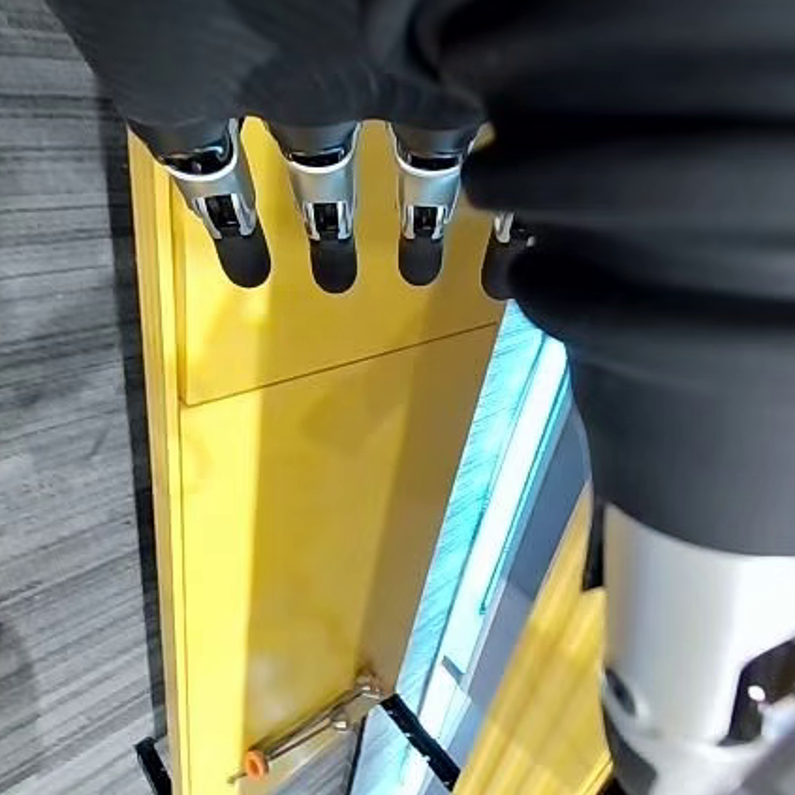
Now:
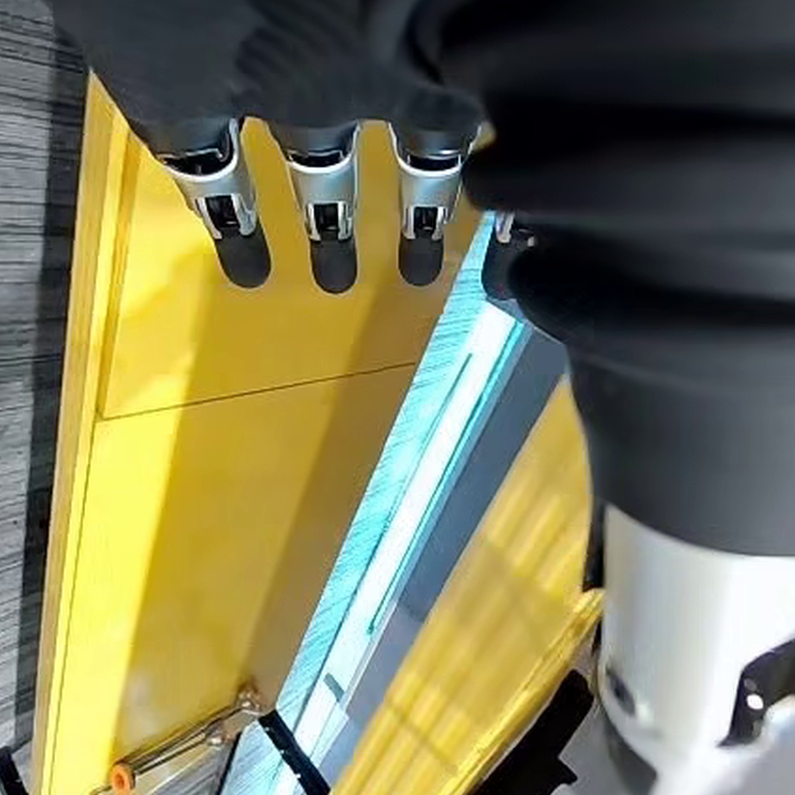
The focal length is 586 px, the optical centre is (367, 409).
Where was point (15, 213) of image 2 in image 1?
[82, 217]
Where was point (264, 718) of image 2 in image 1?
[386, 702]
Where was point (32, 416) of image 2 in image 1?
[128, 417]
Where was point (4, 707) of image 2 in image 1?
[142, 700]
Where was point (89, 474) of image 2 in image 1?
[180, 463]
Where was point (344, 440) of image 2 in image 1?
[434, 409]
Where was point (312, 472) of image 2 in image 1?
[405, 446]
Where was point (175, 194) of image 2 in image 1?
hidden
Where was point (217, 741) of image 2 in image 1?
[342, 726]
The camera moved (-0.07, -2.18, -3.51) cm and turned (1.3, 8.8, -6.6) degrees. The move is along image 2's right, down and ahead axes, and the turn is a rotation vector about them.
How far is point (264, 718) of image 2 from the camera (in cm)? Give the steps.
Same point in image 1: (386, 702)
Lens distortion: small
Without the rotation = (386, 702) rotated by (-1.3, -8.8, 6.6) degrees = (260, 717)
Disparity in x = 260 - 264 = -4 px, too small to triangulate
Depth: about 118.0 cm
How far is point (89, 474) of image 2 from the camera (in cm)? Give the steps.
Same point in image 1: (180, 463)
Lens distortion: small
Without the rotation = (180, 463) rotated by (-1.3, -8.8, 6.6) degrees = (68, 452)
Disparity in y = 452 - 474 = -22 px
Pixels from centre = 452 - 409 = 43 px
Depth = (focal length * move down - pixels from centre * move ahead) / disparity = (586 * (-2.18) - 43 * (-3.51)) / (-22) = (-1277.48 - (-150.93)) / (-22) = -1126.55 / (-22) = 51.2 cm
